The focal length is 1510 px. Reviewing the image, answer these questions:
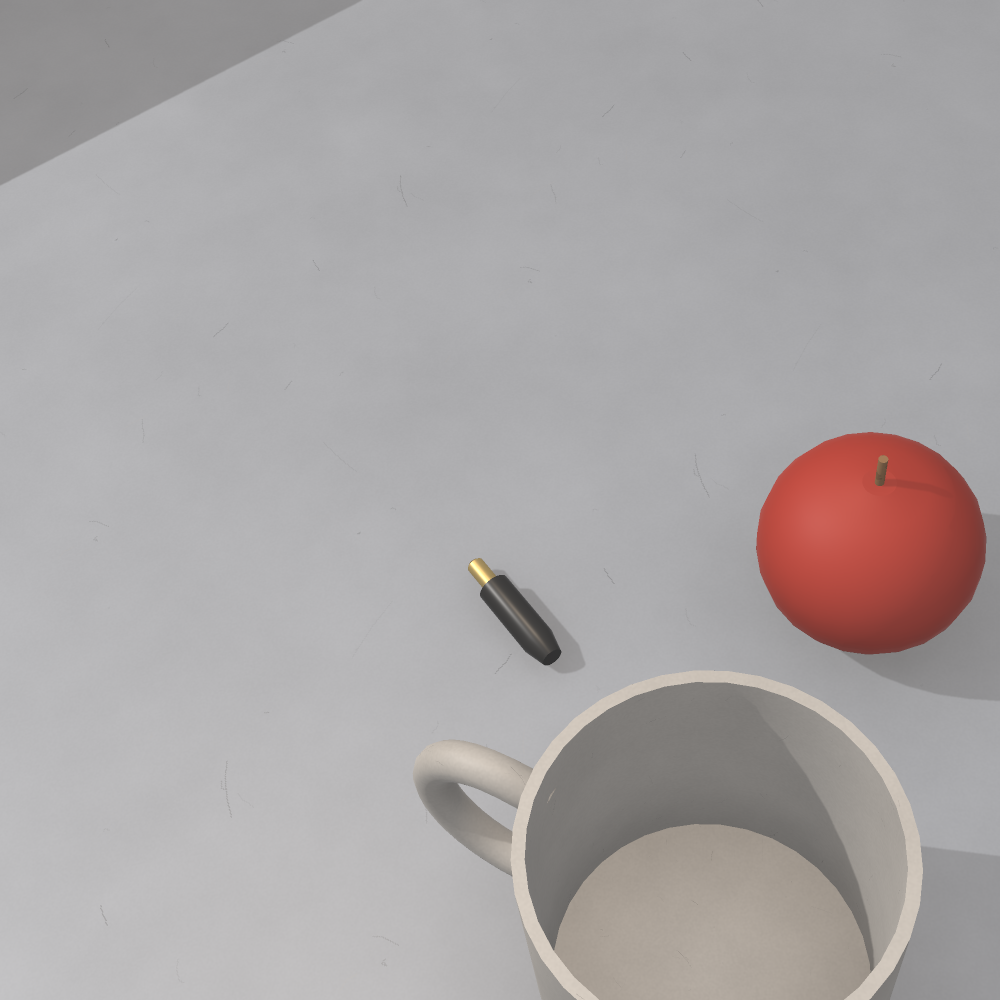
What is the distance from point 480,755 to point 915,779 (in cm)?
13.4

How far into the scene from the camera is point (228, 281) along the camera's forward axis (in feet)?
1.802

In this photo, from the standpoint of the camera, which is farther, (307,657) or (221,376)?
(221,376)

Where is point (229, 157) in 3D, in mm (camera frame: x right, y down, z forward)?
(-106, -134, 589)

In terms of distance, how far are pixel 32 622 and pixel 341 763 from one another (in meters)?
0.114

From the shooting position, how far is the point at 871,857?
35.1cm

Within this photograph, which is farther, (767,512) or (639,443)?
(639,443)

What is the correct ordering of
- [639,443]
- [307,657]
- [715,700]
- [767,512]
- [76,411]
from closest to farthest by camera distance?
[715,700] → [767,512] → [307,657] → [639,443] → [76,411]

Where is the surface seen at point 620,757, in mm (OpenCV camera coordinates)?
(29, 62, 361)

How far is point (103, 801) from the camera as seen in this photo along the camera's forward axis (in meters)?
0.431

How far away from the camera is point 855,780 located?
34.0 centimetres

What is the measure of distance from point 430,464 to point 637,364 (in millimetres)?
78

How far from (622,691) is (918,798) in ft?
0.370

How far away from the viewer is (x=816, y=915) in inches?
15.21

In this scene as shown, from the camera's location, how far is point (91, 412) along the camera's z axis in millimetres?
519

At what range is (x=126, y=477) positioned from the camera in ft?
1.641

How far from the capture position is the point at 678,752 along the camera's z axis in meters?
0.369
